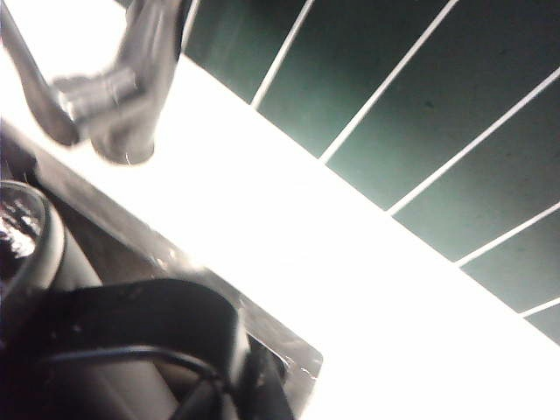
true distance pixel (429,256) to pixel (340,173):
10.9 cm
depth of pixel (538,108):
25.8 cm
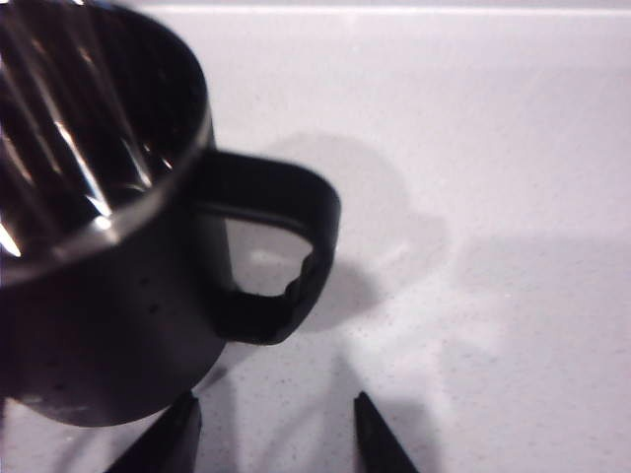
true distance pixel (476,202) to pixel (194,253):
17.1 cm
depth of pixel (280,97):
26.9 cm
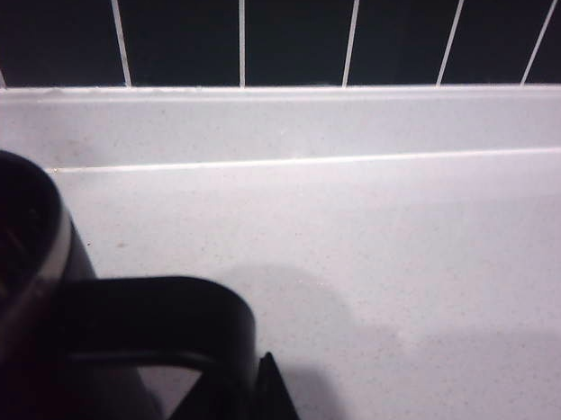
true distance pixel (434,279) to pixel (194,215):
15.1 cm
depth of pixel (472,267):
24.3 cm
